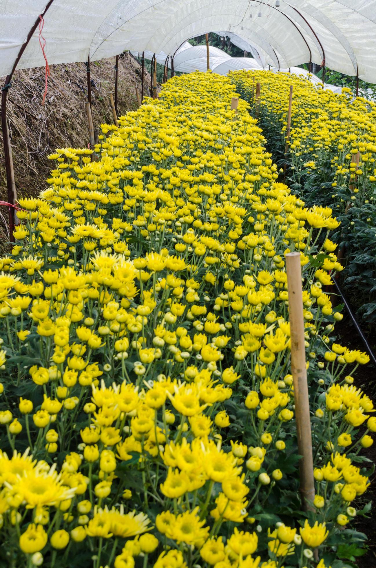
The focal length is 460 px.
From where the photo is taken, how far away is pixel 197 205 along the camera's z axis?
2.64m

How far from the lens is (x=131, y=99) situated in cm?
1270

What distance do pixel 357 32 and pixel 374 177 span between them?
7319 mm

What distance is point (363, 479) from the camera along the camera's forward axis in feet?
3.59

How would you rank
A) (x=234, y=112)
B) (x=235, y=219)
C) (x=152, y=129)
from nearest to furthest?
(x=235, y=219) → (x=152, y=129) → (x=234, y=112)

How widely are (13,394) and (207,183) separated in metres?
2.03

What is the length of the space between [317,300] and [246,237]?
442mm

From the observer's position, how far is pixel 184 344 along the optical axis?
1322 mm

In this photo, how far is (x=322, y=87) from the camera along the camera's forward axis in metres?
8.79

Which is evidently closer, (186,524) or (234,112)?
(186,524)

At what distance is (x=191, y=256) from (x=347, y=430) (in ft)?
5.11

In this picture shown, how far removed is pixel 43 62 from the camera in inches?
161

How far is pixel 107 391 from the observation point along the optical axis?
97 centimetres

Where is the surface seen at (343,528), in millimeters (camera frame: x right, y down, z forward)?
(465, 732, 1372)

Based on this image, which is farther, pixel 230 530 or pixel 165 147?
pixel 165 147

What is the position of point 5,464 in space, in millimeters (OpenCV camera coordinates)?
(-311, 309, 782)

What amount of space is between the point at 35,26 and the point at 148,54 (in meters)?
13.8

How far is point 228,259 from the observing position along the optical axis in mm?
2188

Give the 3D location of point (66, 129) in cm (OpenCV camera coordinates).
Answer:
(-189, -240, 713)

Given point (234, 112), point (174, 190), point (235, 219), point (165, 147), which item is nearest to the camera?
point (235, 219)

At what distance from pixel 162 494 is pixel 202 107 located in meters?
5.29

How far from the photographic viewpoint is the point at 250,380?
1851 millimetres

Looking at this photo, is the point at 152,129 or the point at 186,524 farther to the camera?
the point at 152,129
